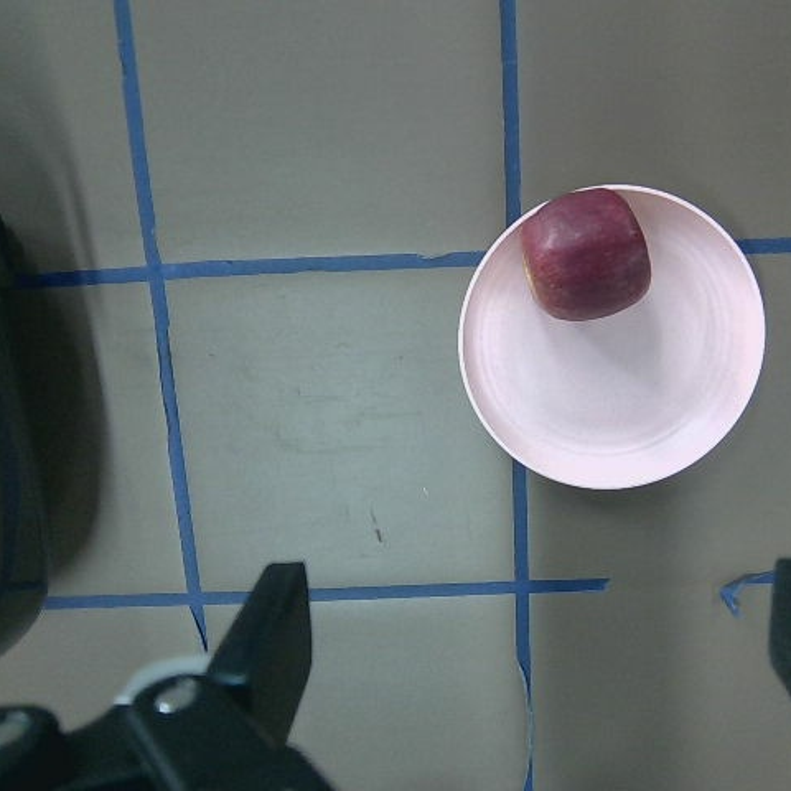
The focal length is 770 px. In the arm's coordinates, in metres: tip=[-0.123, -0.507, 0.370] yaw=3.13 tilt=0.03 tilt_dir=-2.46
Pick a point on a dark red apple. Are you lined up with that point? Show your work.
Dark red apple: pixel (589, 271)
Spot straight below the gripper: (502, 348)
Error right in the image ≈ 0.047 m
Error up in the image ≈ 0.053 m
Image right, in the arm's axes = (cos(yaw), sin(yaw)) = (cos(3.13), sin(3.13)) = (-1.000, 0.012)
Image up, in the arm's axes = (-sin(yaw), cos(yaw)) = (-0.012, -1.000)
Move = error right × image right + error up × image up = 0.047 × (-1.000, 0.012) + 0.053 × (-0.012, -1.000) = (-0.048, -0.052) m
Goal = tip + move = (-0.123, -0.507) + (-0.048, -0.052) = (-0.171, -0.559) m
Length of the move = √((-0.048)² + (-0.052)²) = 0.071 m
Lined up (within 0.02 m)? 0.071 ≥ 0.02, so no
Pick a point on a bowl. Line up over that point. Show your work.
Bowl: pixel (610, 402)
Spot straight below the gripper: (502, 348)
Error right in the image ≈ 0.073 m
Error up in the image ≈ -0.039 m
Image right, in the arm's axes = (cos(yaw), sin(yaw)) = (cos(3.13), sin(3.13)) = (-1.000, 0.012)
Image up, in the arm's axes = (-sin(yaw), cos(yaw)) = (-0.012, -1.000)
Move = error right × image right + error up × image up = 0.073 × (-1.000, 0.012) + (-0.039) × (-0.012, -1.000) = (-0.073, 0.040) m
Goal = tip + move = (-0.123, -0.507) + (-0.073, 0.040) = (-0.196, -0.467) m
Length of the move = √((-0.073)² + 0.040²) = 0.083 m
Lined up before the move (within 0.02 m)? 0.083 ≥ 0.02, so no
